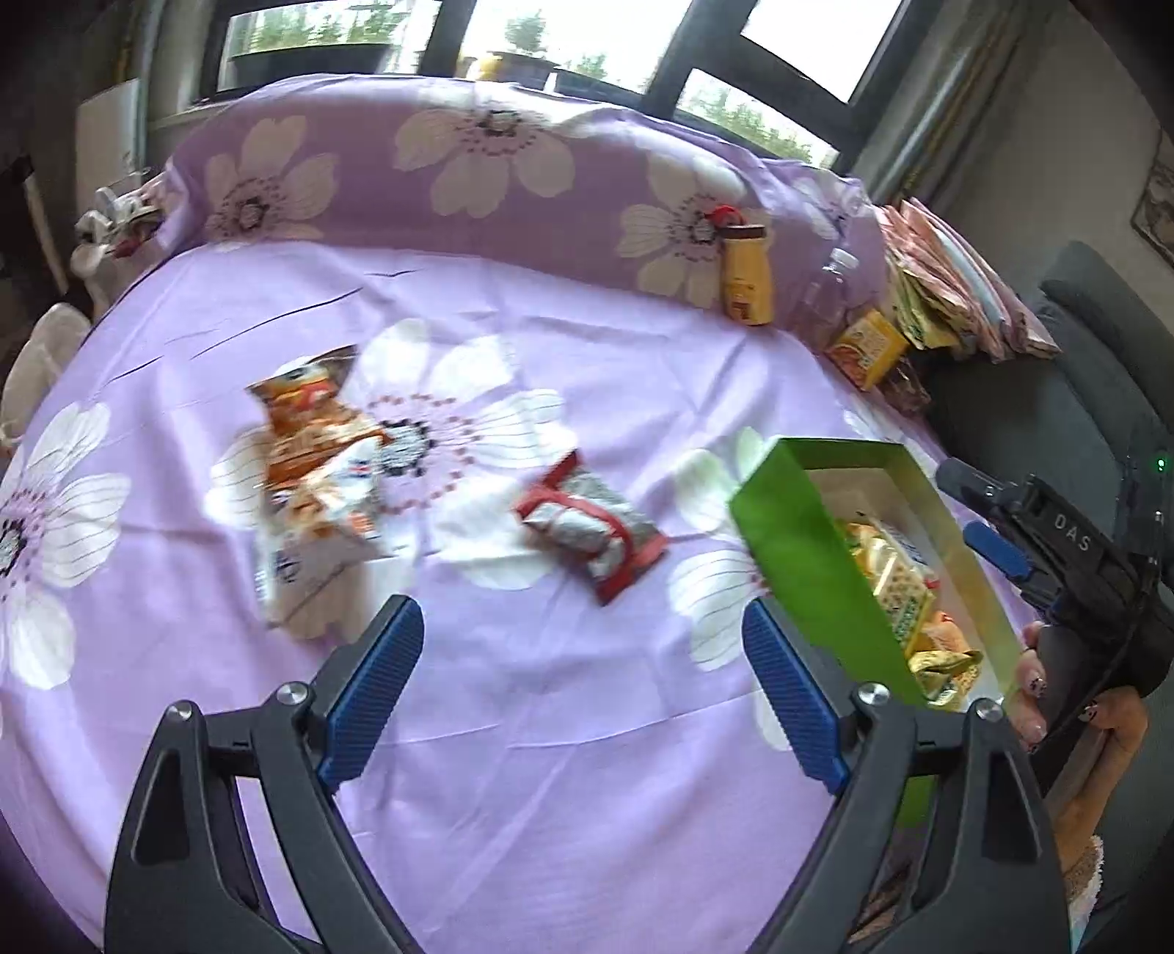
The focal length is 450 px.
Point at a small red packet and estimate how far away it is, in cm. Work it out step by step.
Pixel: (572, 508)
Opposite edges: (544, 478), (639, 575)
Size in the image = √((639 - 544)² + (575 - 478)²) = 136 px
True size ≈ 8.2 cm
Depth = focal length · true size / size in the image = 450 · 8.2 / 136 = 27.1 cm
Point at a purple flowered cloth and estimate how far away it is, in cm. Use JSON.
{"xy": [580, 776], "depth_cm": 17.7}
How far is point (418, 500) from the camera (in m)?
0.247
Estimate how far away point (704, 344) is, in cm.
46.9
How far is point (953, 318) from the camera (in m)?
0.562
